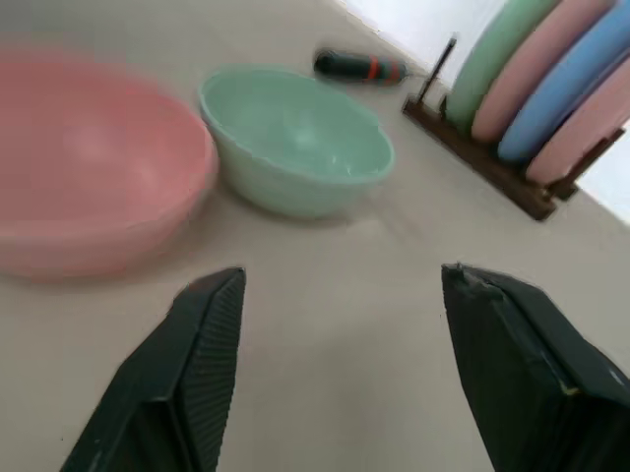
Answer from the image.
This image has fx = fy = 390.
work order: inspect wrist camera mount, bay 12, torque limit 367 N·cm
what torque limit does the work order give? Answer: 367 N·cm
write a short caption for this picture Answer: gripper facing pastel dishes on a table
What's the camera depth reading for point column 335, row 60 (centimetres)? Return JSON. Answer: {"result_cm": 43.9}
Estimate, in the real 3D scene, the distance from the green bowl at column 294, row 137 to point column 532, row 29. Give it in centimetres. Return JSON. Answer: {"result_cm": 24.1}
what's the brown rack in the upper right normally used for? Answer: holding plates upright
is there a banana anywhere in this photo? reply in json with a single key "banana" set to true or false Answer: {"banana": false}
